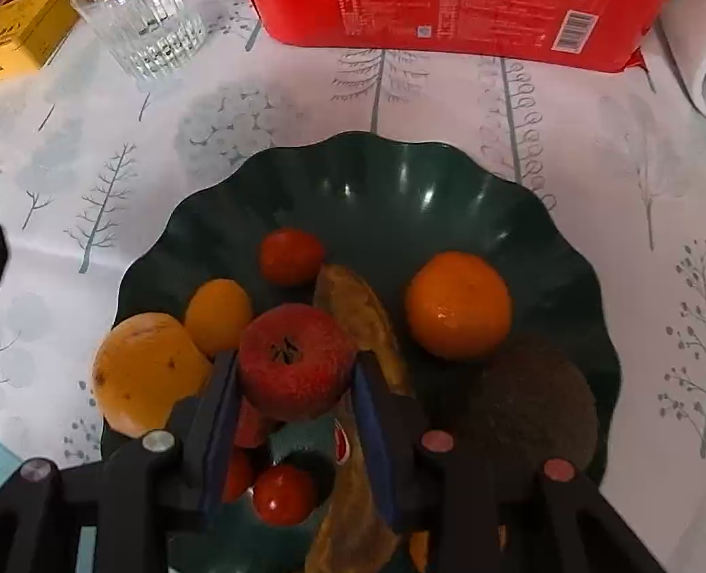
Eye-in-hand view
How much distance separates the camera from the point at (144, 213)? 225 millimetres
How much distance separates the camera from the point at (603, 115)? 224 millimetres
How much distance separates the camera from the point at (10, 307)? 213 millimetres
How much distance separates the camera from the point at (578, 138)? 220 millimetres
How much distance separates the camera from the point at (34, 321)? 209 millimetres
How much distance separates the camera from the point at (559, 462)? 77 millimetres
